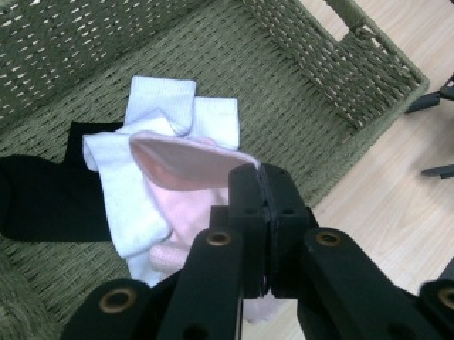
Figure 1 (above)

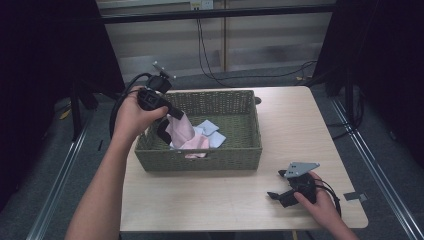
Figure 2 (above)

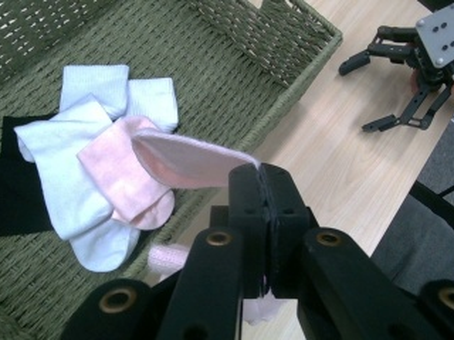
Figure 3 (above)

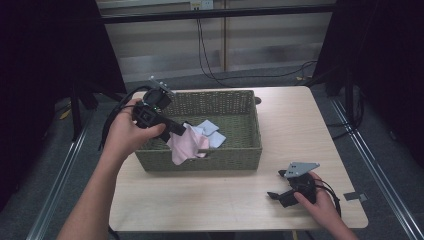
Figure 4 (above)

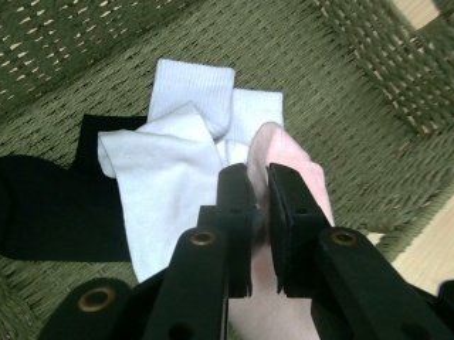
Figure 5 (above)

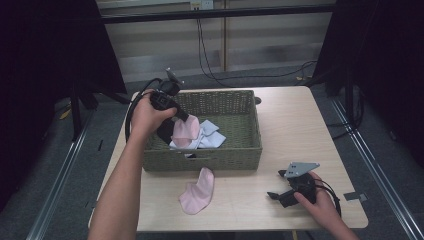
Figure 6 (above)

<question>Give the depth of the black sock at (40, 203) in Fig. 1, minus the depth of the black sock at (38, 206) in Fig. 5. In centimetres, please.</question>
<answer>5.3 centimeters</answer>
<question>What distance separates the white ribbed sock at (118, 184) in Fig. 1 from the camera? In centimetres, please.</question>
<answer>about 28.1 centimeters</answer>
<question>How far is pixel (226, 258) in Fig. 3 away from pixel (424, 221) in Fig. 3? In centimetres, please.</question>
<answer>about 50.8 centimeters</answer>
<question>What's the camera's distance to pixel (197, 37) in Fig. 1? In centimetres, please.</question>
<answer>about 36.8 centimeters</answer>
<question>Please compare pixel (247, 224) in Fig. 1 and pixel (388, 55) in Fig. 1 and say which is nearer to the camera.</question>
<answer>pixel (247, 224) in Fig. 1</answer>
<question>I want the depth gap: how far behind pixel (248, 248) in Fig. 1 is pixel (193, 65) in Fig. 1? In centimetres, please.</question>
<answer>about 27.7 centimeters</answer>
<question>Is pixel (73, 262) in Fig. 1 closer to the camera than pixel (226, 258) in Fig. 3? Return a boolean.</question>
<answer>false</answer>
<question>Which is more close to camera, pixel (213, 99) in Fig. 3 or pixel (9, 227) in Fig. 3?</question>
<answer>pixel (9, 227) in Fig. 3</answer>
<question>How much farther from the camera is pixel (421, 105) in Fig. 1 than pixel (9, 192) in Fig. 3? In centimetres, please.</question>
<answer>9.9 centimeters</answer>
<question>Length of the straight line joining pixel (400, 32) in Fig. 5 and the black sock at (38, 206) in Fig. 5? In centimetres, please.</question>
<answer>about 32.6 centimeters</answer>
